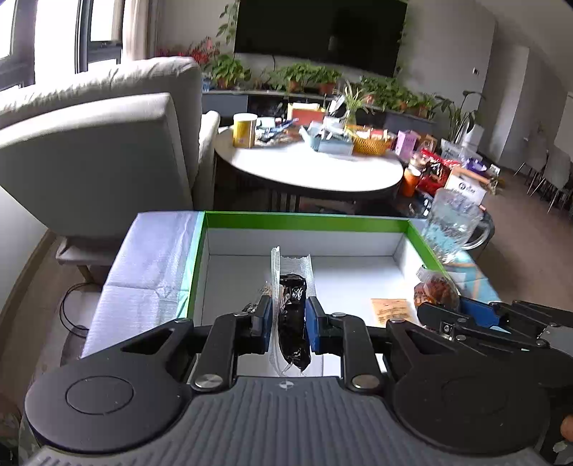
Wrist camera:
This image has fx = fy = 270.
**Question:** Camera-to-spot at x=386, y=242 range?
**Answer:** 36.9 centimeters

**Question:** Please identify which of the spot at x=160, y=133 and the spot at x=187, y=114 is nearest the camera.
**Answer:** The spot at x=160, y=133

**Question:** What is the distance between the spot at x=187, y=114 and the spot at x=386, y=242, measured point to point?
**Answer:** 48.5 centimeters

**Question:** Let me know the depth of the spot at x=346, y=123.
**Answer:** 121.0 centimeters

**Question:** What's the depth of the spot at x=249, y=131 in this frame?
**Answer:** 89.6 centimeters

**Question:** By how much does the camera's distance to the spot at x=420, y=52 exceed its distance to the spot at x=301, y=113?
**Answer:** 93.2 centimeters

